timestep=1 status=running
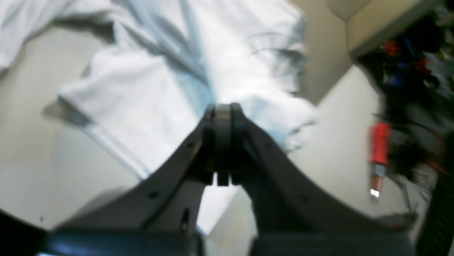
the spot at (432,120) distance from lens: 0.404 meters
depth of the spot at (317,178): 0.231 meters
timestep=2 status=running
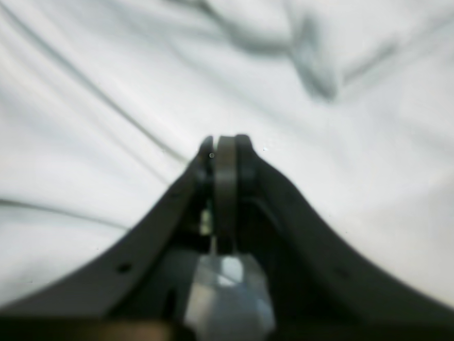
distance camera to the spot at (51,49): 0.223 meters
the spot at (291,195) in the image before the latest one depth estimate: 0.057 meters
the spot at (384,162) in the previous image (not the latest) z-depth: 0.292 meters
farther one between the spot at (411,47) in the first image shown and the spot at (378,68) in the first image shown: The spot at (411,47) in the first image shown
